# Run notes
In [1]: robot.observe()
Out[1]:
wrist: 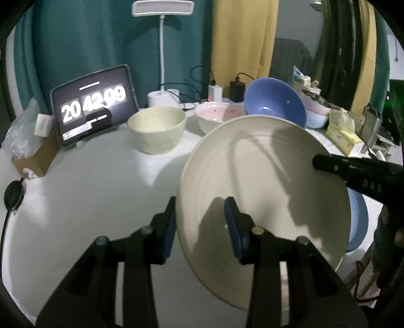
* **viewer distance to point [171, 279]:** 13.9 centimetres
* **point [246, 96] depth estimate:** 31.5 centimetres
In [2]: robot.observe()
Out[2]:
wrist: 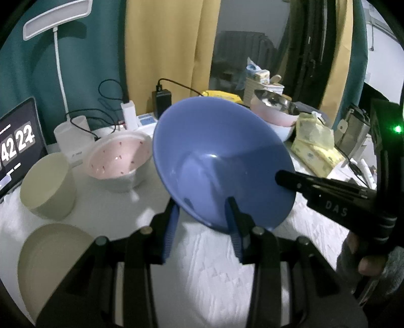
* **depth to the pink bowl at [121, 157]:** 27.2 centimetres
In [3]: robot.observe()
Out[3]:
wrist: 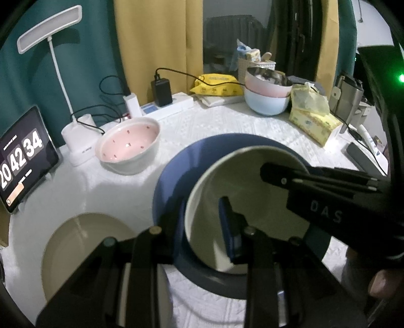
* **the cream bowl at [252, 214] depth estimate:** 15.6 centimetres
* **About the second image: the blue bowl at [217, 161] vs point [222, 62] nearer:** The blue bowl at [217, 161]
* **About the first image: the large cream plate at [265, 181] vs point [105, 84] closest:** The large cream plate at [265, 181]
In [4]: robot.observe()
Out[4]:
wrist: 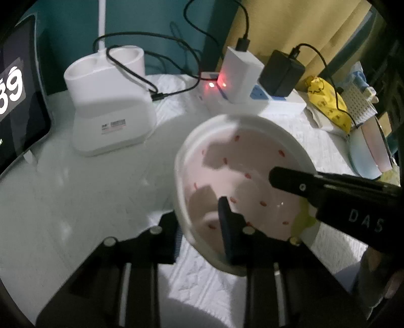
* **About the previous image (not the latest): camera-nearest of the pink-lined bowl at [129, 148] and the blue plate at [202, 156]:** The blue plate
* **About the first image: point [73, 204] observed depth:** 19.6 centimetres
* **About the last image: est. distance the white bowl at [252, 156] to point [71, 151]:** 19.8 centimetres
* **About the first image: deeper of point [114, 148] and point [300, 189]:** Point [114, 148]
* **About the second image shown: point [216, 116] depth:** 20.0 centimetres
